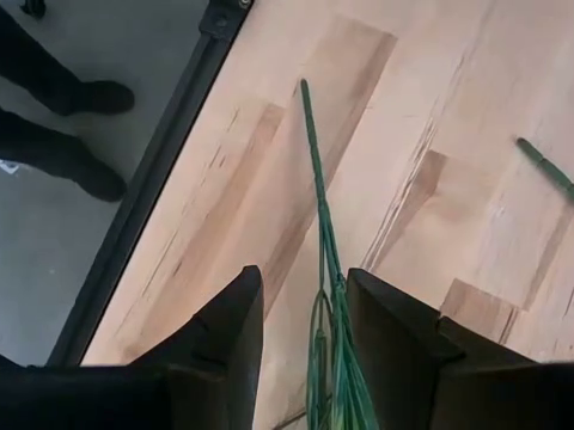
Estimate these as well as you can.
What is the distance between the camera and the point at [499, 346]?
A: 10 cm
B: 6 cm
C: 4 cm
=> B
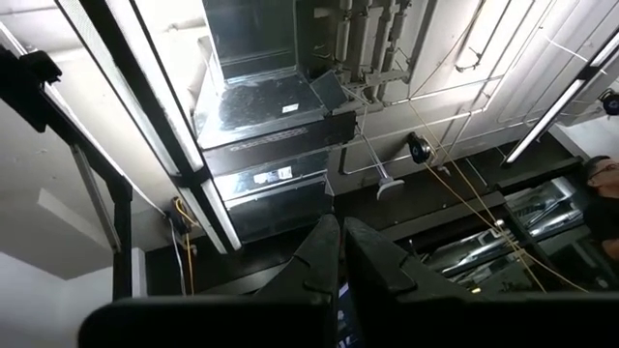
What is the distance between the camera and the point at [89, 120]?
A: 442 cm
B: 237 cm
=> B
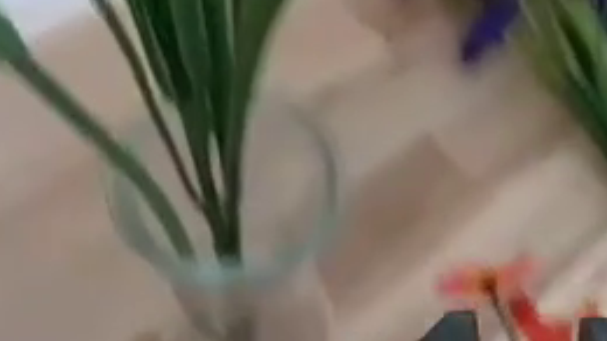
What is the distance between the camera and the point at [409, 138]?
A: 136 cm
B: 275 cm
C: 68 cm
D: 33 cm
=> D
